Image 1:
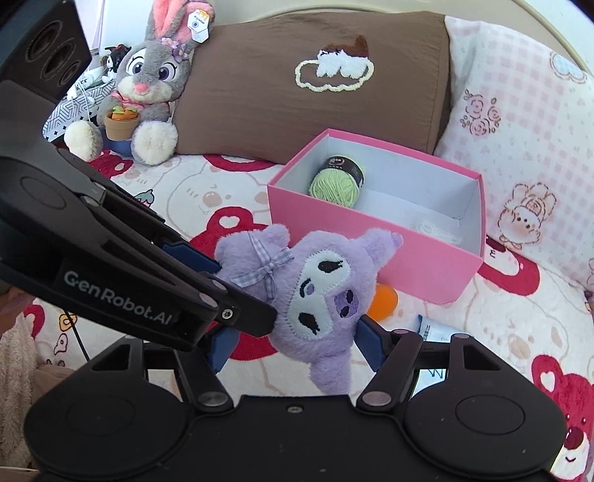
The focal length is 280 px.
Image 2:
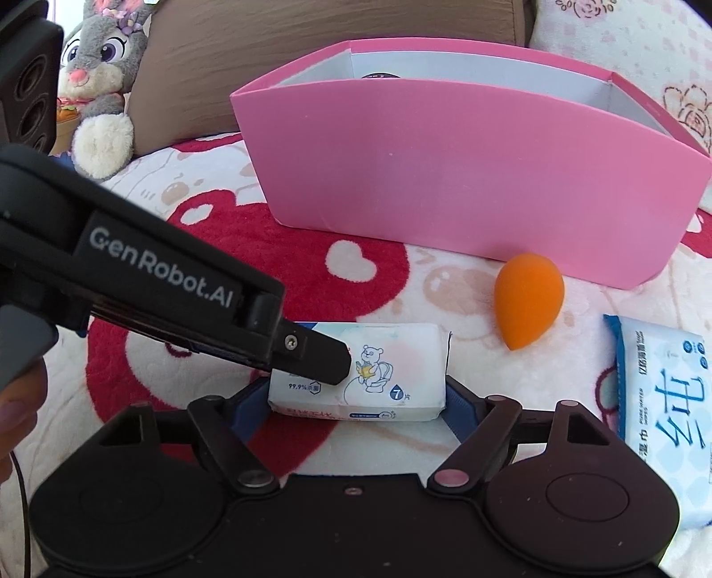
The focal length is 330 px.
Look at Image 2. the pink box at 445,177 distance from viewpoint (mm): 164
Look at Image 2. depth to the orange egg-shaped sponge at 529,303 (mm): 147
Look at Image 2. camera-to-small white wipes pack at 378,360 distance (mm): 132
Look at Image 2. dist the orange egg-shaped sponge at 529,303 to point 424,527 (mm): 133
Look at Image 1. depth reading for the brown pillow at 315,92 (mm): 435
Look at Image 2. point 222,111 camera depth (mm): 373
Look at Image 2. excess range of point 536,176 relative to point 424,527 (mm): 95
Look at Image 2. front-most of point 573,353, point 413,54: point 573,353
